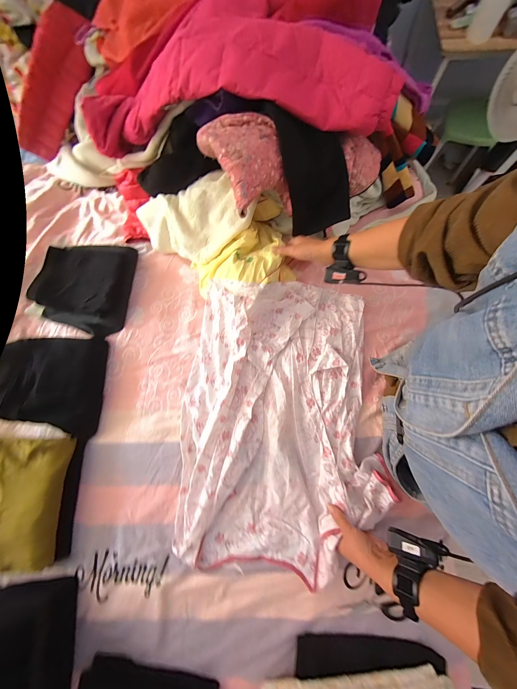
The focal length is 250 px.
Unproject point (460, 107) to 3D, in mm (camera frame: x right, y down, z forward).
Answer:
(952, -1115, 1186)

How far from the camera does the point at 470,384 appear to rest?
234 mm

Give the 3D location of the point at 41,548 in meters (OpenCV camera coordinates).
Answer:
(-0.427, 0.402, 0.495)

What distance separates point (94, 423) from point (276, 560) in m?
0.50

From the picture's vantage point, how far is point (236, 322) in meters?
0.59

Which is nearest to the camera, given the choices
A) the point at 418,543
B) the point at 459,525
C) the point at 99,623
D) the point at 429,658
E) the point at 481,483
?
the point at 481,483

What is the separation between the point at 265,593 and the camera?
1.614 ft

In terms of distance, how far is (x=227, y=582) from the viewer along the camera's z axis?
0.50 m

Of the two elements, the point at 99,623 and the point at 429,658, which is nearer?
the point at 429,658

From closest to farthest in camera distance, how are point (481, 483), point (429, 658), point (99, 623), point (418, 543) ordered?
1. point (481, 483)
2. point (418, 543)
3. point (429, 658)
4. point (99, 623)

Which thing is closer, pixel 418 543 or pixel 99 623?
pixel 418 543

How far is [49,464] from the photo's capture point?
0.53 metres

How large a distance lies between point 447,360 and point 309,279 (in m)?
0.46

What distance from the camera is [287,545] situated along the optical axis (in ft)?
1.65

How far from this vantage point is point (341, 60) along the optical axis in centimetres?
47.9

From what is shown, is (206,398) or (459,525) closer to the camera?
(459,525)

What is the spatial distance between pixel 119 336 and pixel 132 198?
0.41 m

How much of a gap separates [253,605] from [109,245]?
0.92m

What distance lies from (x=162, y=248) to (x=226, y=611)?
2.768 feet

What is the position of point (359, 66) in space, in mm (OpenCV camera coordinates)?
(189, -523, 474)

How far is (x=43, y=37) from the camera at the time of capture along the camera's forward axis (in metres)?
0.68

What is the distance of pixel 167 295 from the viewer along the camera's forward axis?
69.1cm

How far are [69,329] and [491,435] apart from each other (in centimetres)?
84.4
